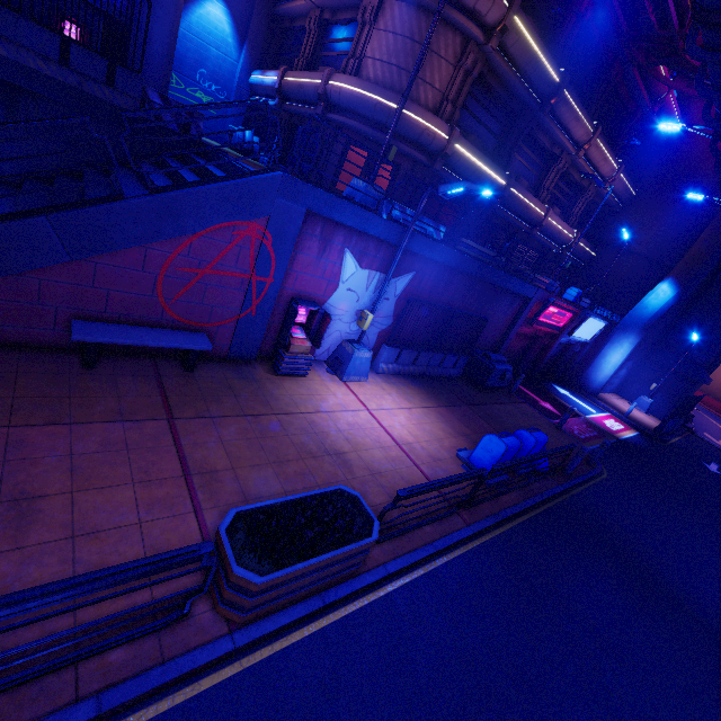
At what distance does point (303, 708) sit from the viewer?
4.00 m

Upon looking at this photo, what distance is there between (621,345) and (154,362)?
84.4 feet

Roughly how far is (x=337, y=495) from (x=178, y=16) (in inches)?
748

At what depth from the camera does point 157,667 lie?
3.66 metres

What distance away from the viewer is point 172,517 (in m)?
5.08

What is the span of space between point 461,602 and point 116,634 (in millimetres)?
4953

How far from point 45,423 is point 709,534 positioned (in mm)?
19086

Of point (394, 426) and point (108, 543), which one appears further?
point (394, 426)

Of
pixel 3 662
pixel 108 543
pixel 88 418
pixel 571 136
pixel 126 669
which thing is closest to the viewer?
pixel 3 662

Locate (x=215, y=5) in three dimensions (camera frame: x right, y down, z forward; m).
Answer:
(-7.88, -19.35, 19.62)

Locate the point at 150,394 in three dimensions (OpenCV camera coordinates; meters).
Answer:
(-4.10, 0.67, 7.03)

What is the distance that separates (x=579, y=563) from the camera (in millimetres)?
8211

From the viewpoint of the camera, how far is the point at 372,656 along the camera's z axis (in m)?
4.75

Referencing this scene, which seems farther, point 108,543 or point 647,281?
point 647,281

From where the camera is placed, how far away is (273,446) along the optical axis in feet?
23.5

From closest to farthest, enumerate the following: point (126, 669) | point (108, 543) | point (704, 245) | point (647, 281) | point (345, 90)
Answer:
point (126, 669), point (108, 543), point (345, 90), point (704, 245), point (647, 281)

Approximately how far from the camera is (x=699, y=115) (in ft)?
80.6

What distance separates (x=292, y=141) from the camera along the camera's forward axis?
19953mm

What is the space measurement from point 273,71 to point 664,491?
90.0 ft

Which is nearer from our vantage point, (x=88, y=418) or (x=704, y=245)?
(x=88, y=418)

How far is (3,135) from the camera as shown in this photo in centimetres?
948

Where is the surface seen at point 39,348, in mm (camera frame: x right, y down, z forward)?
(-6133, -226, 6898)

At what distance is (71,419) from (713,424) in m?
52.0
